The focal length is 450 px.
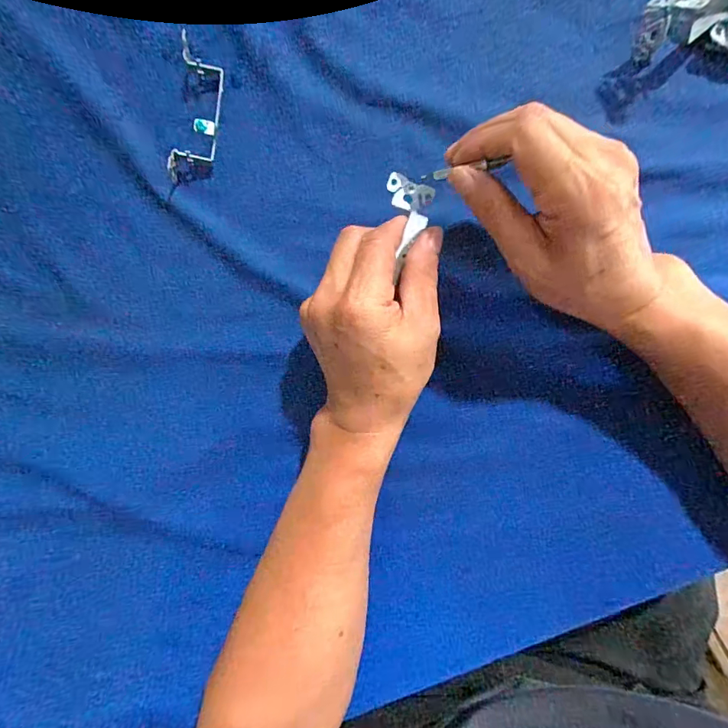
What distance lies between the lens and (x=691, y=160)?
340 millimetres

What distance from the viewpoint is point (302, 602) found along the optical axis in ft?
0.89

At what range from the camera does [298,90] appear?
0.35 meters

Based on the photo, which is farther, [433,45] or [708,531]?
[433,45]

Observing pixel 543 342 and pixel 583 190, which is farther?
pixel 543 342

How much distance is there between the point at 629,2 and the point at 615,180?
21.3 cm

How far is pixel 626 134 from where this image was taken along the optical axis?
33.1 centimetres

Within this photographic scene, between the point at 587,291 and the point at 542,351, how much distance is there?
0.301 feet

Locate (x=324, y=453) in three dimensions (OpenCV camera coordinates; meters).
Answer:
(-0.025, 0.056, 0.283)

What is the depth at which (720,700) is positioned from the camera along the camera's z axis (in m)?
0.82

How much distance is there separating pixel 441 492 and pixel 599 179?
0.780ft

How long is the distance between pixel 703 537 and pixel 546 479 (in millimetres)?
101

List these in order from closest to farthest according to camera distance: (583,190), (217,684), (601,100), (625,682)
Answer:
1. (583,190)
2. (217,684)
3. (601,100)
4. (625,682)

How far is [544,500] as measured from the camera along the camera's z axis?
13.43 inches

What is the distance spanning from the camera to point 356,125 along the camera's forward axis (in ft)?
1.12

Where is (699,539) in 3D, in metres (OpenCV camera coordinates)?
(0.224, 0.117, 0.300)

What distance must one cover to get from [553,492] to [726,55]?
32.0 cm

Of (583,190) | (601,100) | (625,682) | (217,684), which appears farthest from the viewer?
(625,682)

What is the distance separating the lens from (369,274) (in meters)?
0.24

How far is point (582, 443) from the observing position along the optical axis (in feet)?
1.08

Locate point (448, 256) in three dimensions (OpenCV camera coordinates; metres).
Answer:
(0.061, -0.077, 0.323)

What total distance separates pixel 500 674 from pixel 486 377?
259mm
